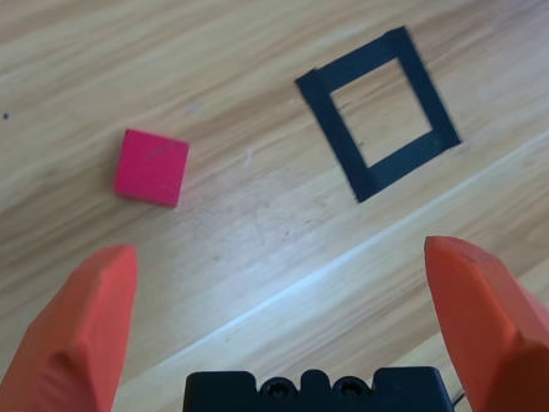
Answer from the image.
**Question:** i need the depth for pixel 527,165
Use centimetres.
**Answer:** It's 41 centimetres away.

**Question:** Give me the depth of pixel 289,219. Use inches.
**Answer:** Estimated at 14 inches.

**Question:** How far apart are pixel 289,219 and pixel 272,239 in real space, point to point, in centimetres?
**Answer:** 2 centimetres or so.

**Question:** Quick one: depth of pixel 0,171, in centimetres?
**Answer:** 31 centimetres.

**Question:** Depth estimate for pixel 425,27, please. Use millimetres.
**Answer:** I'd say 393 millimetres.

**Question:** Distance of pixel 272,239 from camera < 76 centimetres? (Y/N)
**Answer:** Y

